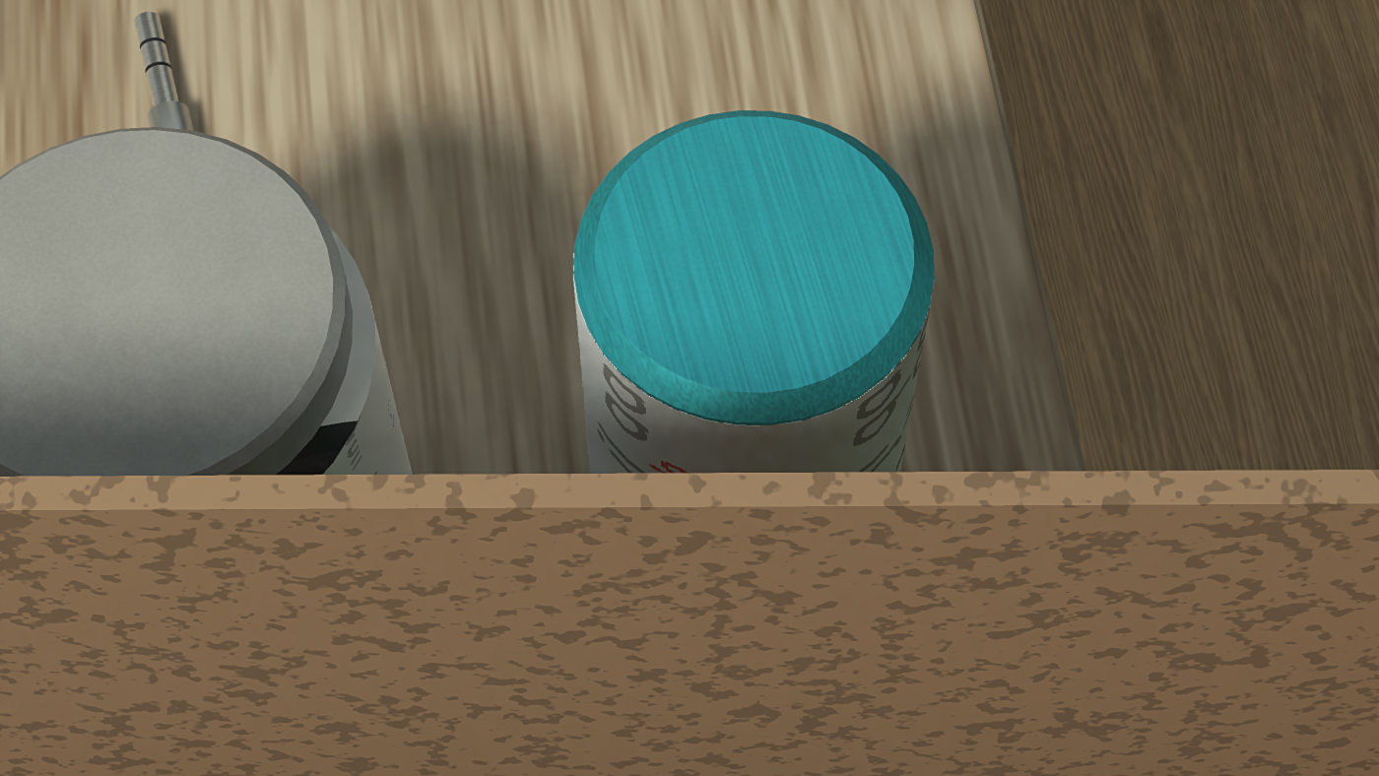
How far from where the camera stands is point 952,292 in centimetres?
57.6

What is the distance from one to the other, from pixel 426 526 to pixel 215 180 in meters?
0.163

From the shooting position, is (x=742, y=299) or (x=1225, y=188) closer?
(x=742, y=299)

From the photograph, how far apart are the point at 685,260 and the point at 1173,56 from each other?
107.2 centimetres

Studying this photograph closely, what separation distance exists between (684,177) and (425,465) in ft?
0.446

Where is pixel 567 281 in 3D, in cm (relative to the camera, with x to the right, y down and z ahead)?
(-2.9, -2.5, 57.8)

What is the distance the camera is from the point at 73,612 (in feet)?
1.116

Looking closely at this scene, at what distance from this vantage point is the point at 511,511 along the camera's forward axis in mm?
311

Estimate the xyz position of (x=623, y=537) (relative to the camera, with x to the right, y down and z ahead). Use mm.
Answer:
(-9, 20, 318)

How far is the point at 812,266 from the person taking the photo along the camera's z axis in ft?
1.439

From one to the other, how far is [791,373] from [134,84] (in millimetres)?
245

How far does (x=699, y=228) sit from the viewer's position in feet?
1.451

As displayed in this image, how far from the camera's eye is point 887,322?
0.433 meters

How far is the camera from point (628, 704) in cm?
37.5

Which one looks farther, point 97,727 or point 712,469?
point 712,469

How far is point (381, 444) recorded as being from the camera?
1.571ft

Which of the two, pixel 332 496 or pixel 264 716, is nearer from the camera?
pixel 332 496
